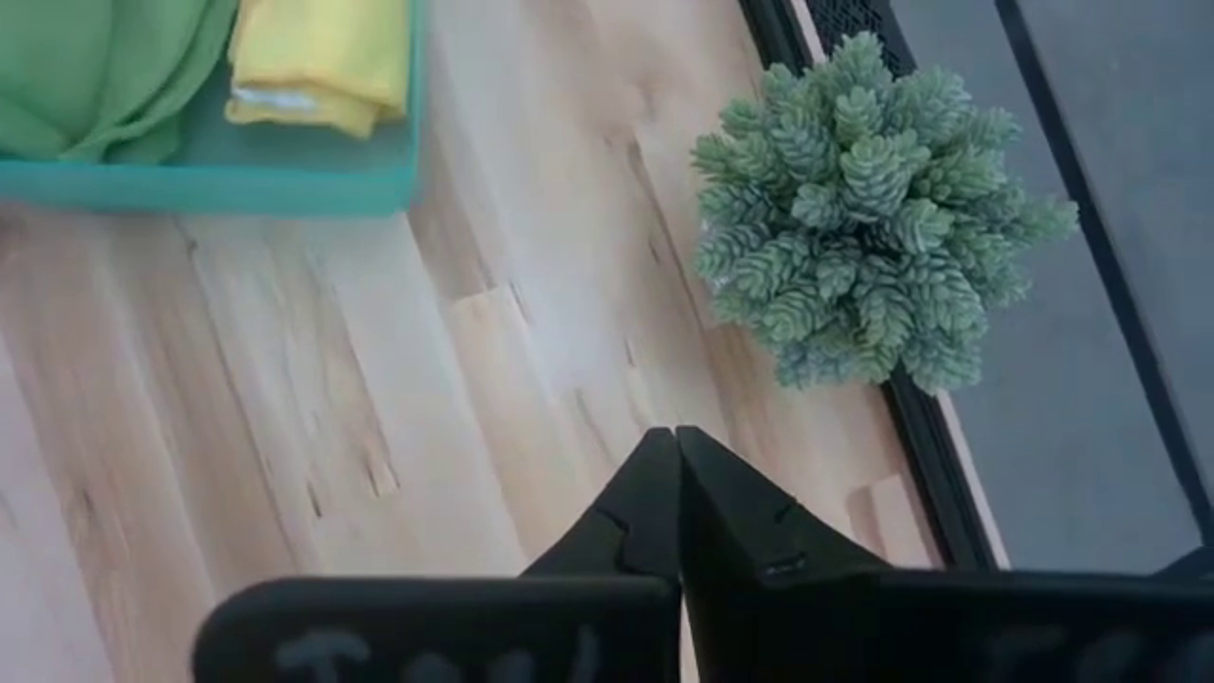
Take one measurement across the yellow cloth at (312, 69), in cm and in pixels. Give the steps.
True size ≈ 7.0 cm
Endpoints: (234, 69), (406, 69)
Size in the image = 406 - 234 = 172 px
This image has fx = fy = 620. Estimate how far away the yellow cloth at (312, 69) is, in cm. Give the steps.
Distance = focal length * true size / size in the image = 620 * 7.0 / 172 = 25.2 cm
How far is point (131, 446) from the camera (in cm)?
26.7
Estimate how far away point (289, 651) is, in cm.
3.6
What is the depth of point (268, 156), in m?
0.29
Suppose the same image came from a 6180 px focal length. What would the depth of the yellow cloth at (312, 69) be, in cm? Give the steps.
Distance = focal length * true size / size in the image = 6180 * 7.0 / 172 = 251.5 cm
